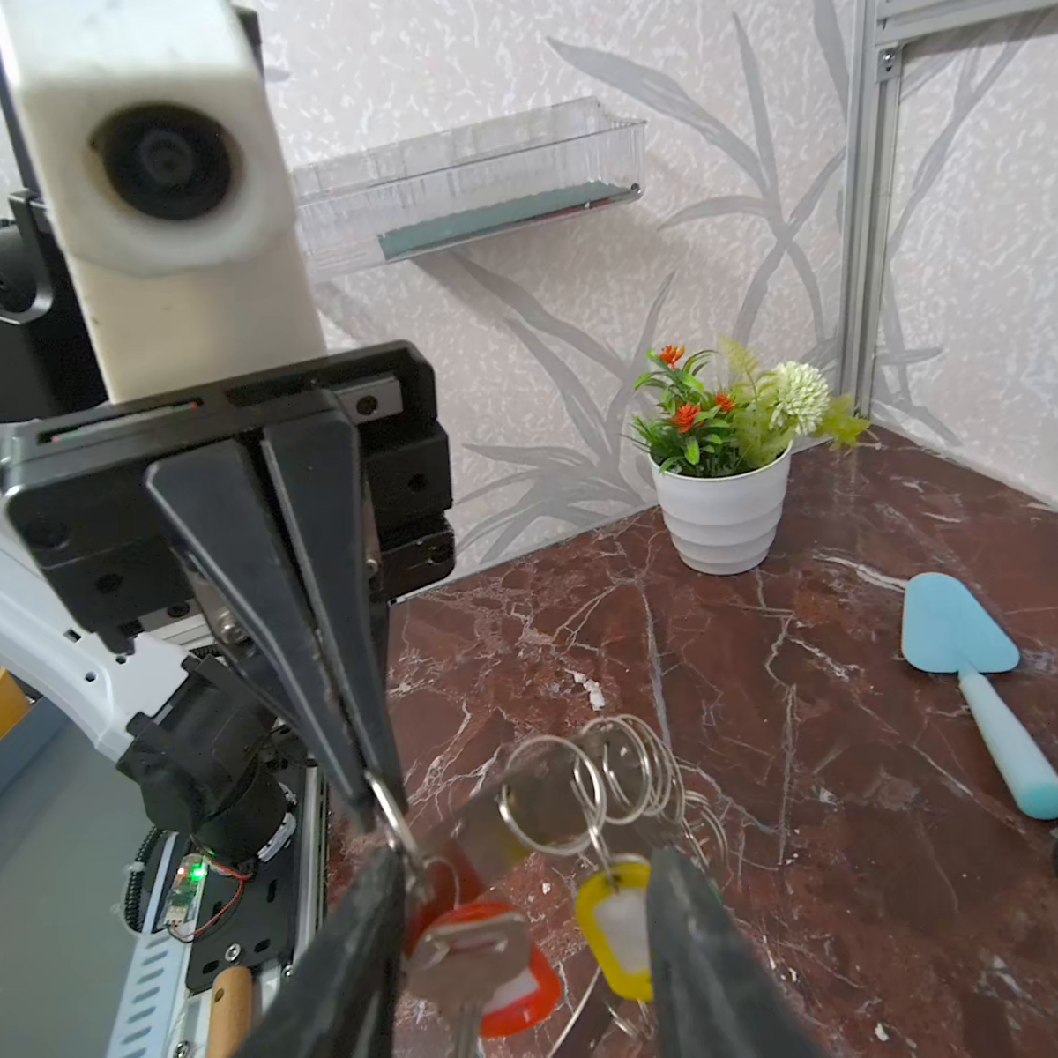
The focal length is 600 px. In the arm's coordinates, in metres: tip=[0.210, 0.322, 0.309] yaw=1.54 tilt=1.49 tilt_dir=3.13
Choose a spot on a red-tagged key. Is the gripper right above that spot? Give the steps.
Red-tagged key: pixel (498, 953)
Where the gripper would land: (553, 990)
Offset right in the picture ≈ -0.009 m
Offset up in the picture ≈ 0.003 m
Picture right, in the arm's axes = (cos(yaw), sin(yaw)) = (cos(1.54), sin(1.54)) = (0.031, 1.000)
Picture up, in the arm's axes = (-sin(yaw), cos(yaw)) = (-1.000, 0.031)
Move = offset right × picture right + offset up × picture up = -0.009 × (0.031, 1.000) + 0.003 × (-1.000, 0.031) = (-0.003, -0.009) m
New position = tip + move = (0.210, 0.322) + (-0.003, -0.009) = (0.207, 0.313) m
Distance to move = √((-0.003)² + (-0.009)²) = 0.009 m
Lined up (within 0.02 m)? 0.009 < 0.02, so yes
